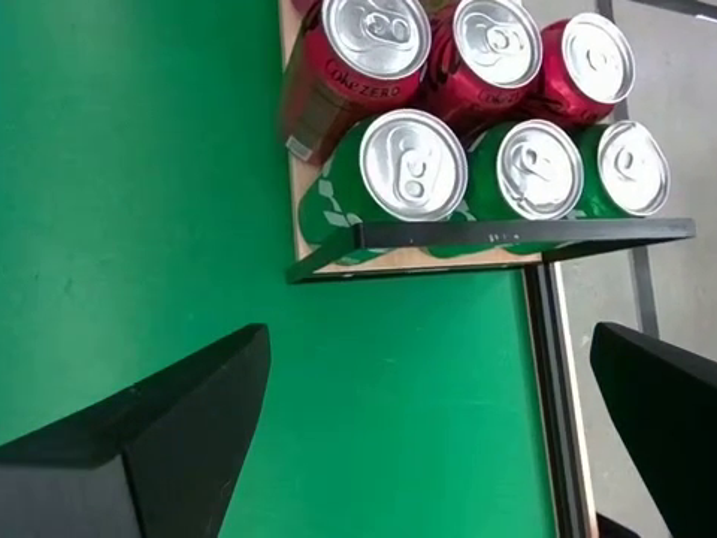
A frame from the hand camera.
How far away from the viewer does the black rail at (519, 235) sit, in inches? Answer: 8.7 inches
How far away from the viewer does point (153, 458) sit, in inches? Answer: 2.6 inches
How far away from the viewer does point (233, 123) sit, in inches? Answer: 14.5 inches
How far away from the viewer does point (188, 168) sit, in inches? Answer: 14.0 inches
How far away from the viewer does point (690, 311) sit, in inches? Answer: 62.9 inches
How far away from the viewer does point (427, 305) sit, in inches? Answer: 15.7 inches
